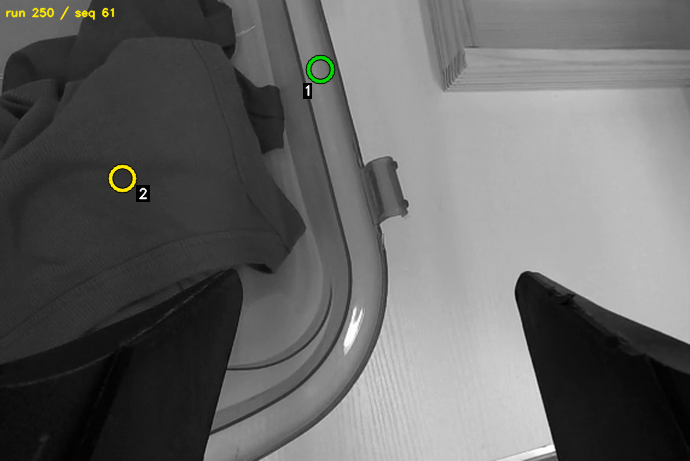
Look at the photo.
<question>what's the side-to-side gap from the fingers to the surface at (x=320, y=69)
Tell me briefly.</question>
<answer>Roughly 4.2 centimeters left for the surface at (x=320, y=69).</answer>
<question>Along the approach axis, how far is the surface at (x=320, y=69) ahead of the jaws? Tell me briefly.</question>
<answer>Roughly 18.4 centimeters.</answer>
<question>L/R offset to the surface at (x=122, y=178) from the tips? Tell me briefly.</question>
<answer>Something like 15.0 centimeters left.</answer>
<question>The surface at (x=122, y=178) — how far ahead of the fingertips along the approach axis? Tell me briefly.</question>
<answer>Approximately 10.7 centimeters.</answer>
